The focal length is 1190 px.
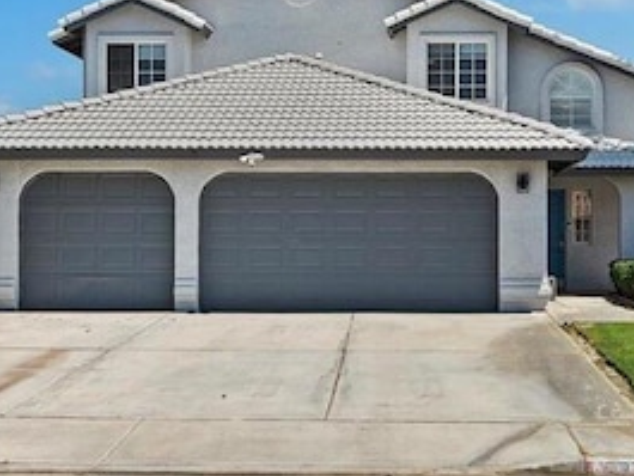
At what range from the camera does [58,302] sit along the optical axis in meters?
20.7

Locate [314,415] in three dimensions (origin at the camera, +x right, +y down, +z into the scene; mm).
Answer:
(-15, 1659, 11363)

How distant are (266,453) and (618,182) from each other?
16.0m

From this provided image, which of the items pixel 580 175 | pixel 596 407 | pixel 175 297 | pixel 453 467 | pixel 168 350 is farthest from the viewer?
pixel 580 175

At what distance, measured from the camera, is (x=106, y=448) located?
33.3 ft

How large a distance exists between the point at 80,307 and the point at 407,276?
5.60 metres

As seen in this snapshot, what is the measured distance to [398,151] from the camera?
19.6 metres

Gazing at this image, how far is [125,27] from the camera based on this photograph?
2614 centimetres

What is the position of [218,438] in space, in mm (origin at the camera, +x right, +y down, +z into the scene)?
(-833, 1717, 10440)

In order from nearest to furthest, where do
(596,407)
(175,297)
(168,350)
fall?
(596,407), (168,350), (175,297)

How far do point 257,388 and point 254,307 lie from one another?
778cm

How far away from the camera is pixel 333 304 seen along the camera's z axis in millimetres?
20457

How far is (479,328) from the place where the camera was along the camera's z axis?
700 inches

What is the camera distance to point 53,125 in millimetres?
20693

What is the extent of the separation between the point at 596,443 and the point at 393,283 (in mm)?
10565

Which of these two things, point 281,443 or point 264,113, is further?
point 264,113

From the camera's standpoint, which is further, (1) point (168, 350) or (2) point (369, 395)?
(1) point (168, 350)

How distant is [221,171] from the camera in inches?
796

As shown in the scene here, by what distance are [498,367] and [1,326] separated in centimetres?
803

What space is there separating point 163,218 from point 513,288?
6067 millimetres

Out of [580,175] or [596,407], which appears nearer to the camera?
[596,407]

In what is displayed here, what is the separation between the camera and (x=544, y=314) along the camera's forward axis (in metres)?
19.7

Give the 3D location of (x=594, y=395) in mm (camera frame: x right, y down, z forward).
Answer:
(2853, 1622, 12208)
